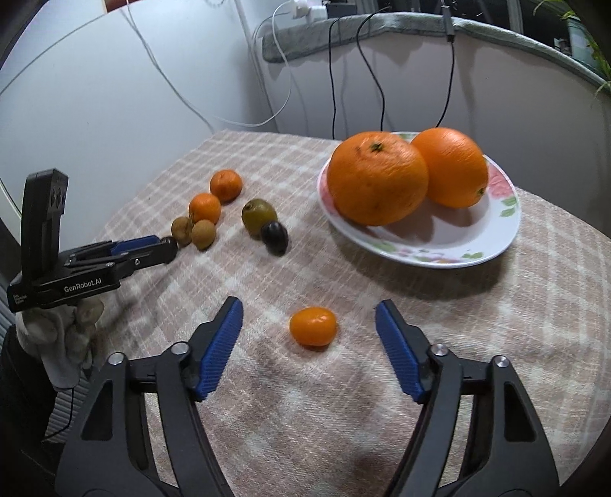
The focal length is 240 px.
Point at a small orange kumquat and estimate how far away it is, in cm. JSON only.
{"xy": [313, 326], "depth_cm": 12.7}
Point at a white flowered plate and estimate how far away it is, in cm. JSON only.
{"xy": [458, 245], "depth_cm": 14.3}
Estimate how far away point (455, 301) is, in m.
0.13
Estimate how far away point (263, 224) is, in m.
0.20
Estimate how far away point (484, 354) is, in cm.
10.1
